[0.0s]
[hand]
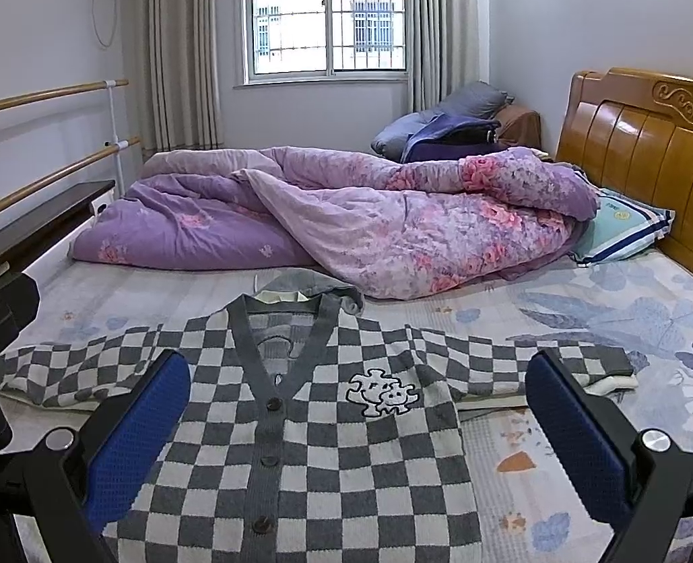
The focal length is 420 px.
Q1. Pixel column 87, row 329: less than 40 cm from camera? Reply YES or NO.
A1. NO

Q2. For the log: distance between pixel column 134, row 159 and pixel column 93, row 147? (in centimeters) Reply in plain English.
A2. 39.9 cm or so.

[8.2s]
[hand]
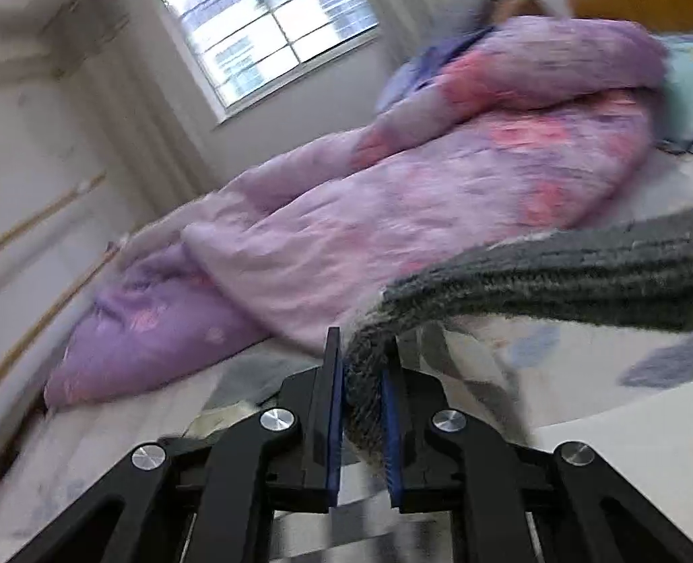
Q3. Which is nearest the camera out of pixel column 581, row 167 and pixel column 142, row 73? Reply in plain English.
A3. Pixel column 581, row 167 is closer to the camera.

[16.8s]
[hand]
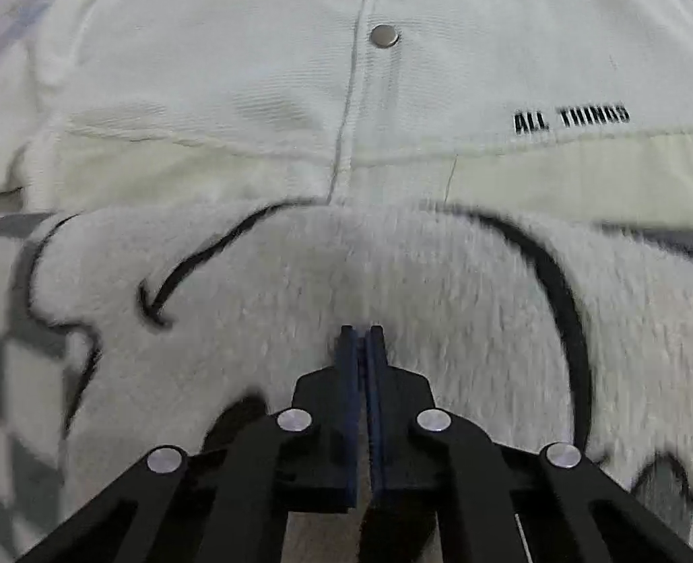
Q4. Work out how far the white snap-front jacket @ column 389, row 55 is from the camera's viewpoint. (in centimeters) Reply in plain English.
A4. Looks like 21.4 cm.

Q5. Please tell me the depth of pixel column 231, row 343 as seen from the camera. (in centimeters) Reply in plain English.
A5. Approximately 13.2 cm.

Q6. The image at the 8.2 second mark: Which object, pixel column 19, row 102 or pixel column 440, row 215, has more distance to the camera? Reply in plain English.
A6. It would be pixel column 19, row 102.

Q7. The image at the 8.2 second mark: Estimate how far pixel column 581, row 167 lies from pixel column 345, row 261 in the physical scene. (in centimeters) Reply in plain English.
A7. That's roughly 36.6 cm.

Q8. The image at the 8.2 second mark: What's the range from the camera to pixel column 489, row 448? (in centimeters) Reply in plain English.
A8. Looks like 7.3 cm.

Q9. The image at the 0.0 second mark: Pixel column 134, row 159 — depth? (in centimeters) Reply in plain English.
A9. It's roughly 280.6 cm from the lens.

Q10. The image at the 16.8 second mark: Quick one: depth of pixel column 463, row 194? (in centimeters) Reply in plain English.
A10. 19.2 cm, roughly.

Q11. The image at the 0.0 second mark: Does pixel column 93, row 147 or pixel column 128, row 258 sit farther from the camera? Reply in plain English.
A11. Pixel column 93, row 147 is deeper.

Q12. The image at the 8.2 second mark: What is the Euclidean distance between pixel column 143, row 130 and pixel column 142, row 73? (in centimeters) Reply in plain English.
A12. It comes to 43.2 cm.

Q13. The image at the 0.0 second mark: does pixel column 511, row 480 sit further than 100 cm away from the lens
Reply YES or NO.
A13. NO

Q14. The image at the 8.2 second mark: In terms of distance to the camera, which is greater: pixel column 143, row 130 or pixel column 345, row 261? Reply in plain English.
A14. Pixel column 143, row 130, by depth.

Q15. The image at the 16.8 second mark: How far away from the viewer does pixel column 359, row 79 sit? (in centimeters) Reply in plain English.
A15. Depth: 21.5 cm.

